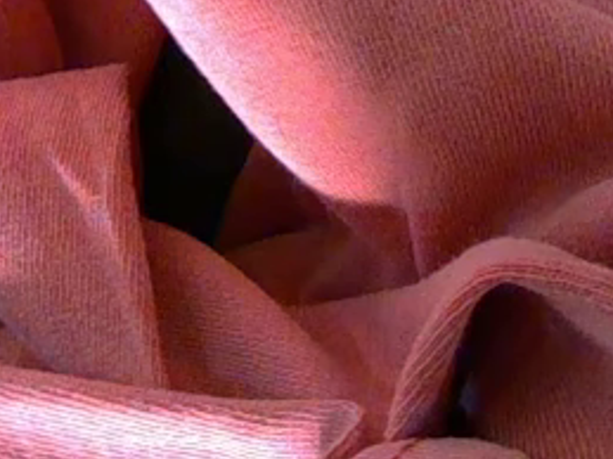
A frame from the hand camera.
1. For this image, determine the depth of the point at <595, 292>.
The point at <595, 292> sits about 8.8 cm away.
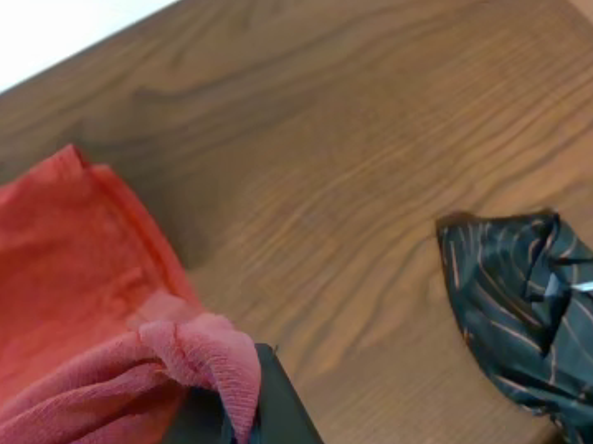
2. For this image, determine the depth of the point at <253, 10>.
The point at <253, 10> sits about 49.0 cm away.
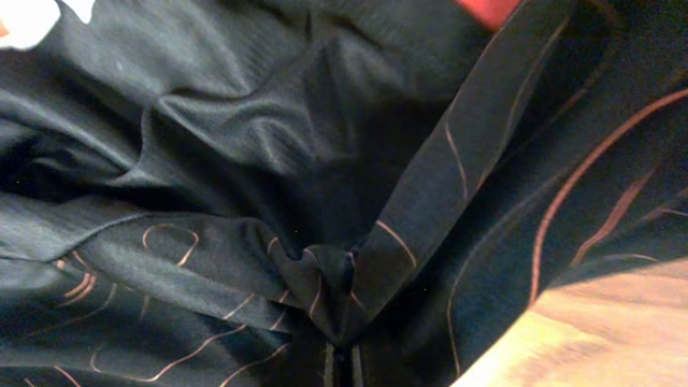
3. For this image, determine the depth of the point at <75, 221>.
The point at <75, 221> sits about 14.7 cm away.
